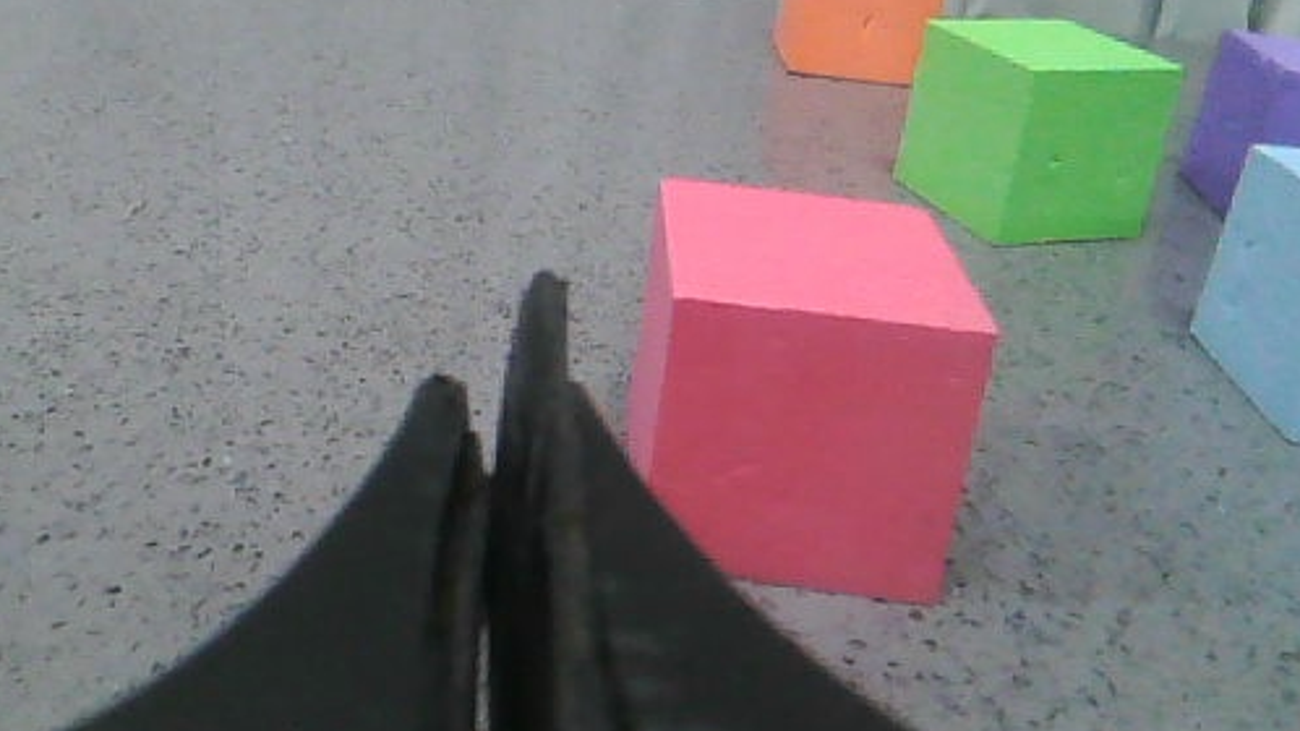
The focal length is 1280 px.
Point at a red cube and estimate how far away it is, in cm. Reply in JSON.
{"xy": [807, 385], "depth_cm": 24.0}
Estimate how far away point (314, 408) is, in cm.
29.8
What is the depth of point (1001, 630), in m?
0.25
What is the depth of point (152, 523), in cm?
25.5
